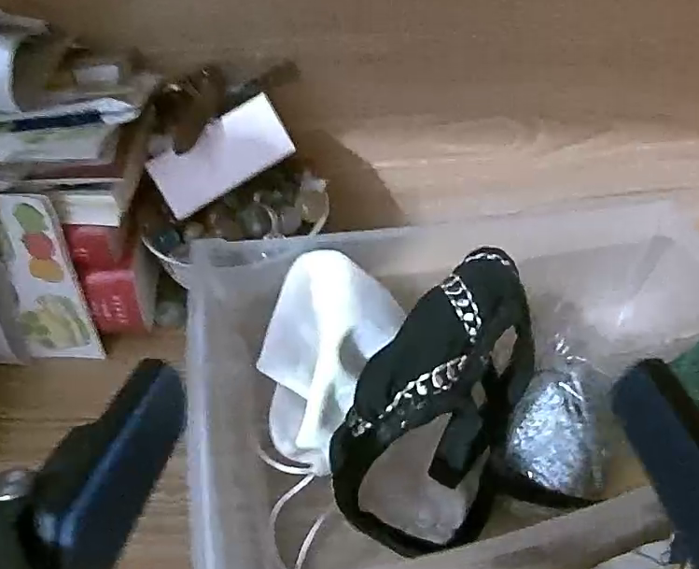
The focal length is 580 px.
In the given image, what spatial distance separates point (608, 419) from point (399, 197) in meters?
0.227

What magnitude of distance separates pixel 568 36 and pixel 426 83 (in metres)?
0.104

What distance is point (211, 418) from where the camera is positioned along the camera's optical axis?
18.9 cm

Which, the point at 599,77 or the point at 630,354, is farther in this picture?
the point at 599,77

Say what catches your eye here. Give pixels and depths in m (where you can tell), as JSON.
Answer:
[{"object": "clear plastic bin", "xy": [217, 445]}, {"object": "silver glittery pouch", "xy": [559, 435], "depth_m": 0.217}, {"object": "black chain-trimmed band", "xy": [450, 378]}, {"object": "white cloth", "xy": [322, 340], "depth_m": 0.228}]

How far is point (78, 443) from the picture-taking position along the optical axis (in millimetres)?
84

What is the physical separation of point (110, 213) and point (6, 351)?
10.6cm

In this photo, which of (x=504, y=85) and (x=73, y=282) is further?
(x=504, y=85)

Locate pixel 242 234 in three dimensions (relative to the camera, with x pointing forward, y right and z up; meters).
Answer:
(0.295, -0.056, 0.025)

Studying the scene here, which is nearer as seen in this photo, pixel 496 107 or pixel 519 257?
pixel 519 257

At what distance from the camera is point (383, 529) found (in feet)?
0.632

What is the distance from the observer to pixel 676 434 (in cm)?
8.3

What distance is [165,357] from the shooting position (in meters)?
0.304

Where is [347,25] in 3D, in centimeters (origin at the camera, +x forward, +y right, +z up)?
(31.5, -0.3, 15.2)

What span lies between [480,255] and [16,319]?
24.1 cm

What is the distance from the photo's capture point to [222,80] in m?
0.283

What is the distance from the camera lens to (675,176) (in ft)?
1.404

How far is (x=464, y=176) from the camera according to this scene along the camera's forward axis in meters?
0.397
